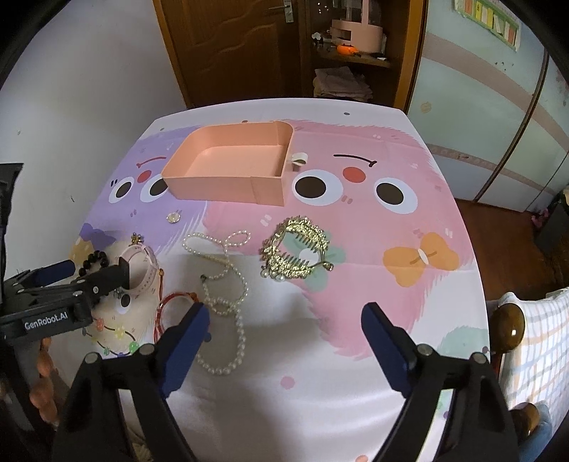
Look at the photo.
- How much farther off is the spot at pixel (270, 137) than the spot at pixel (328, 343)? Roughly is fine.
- Depth difference is 13 cm.
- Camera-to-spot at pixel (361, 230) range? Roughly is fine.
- Close to 24 cm.
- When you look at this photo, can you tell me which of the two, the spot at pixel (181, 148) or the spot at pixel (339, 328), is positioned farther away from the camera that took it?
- The spot at pixel (181, 148) is the more distant one.
